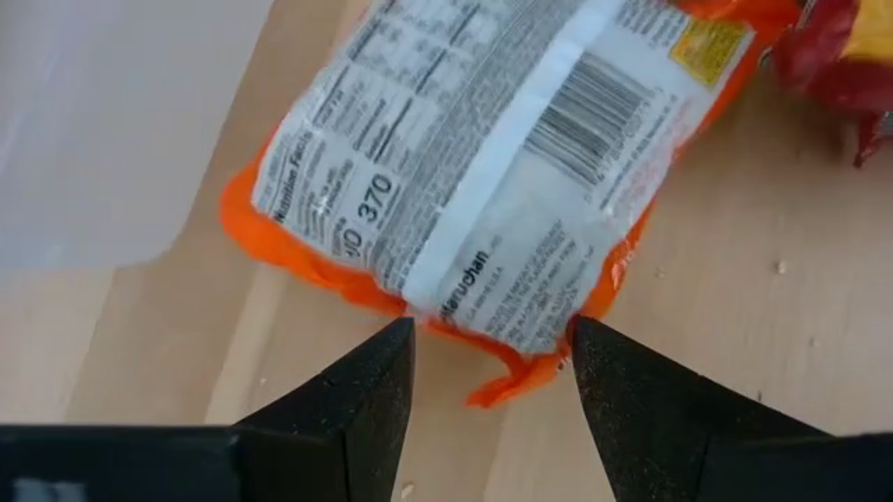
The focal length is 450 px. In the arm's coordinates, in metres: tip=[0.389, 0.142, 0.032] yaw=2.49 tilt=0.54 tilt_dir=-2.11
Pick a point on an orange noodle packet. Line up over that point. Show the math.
Orange noodle packet: at (487, 166)
Where the gripper would land: (492, 333)
Gap right in the picture ≈ -0.001 m
Gap up in the picture ≈ 0.039 m
Picture right, in the arm's axes = (cos(yaw), sin(yaw)) = (cos(2.49), sin(2.49)) = (-0.795, 0.606)
Picture up, in the arm's axes = (-sin(yaw), cos(yaw)) = (-0.606, -0.795)
Move = gap right × picture right + gap up × picture up = -0.001 × (-0.795, 0.606) + 0.039 × (-0.606, -0.795) = (-0.023, -0.032) m
Goal = tip + move = (0.389, 0.142) + (-0.023, -0.032) = (0.366, 0.110) m
Length of the move = √((-0.023)² + (-0.032)²) = 0.039 m
Lined up before the move (within 0.02 m)? 0.039 ≥ 0.02, so no
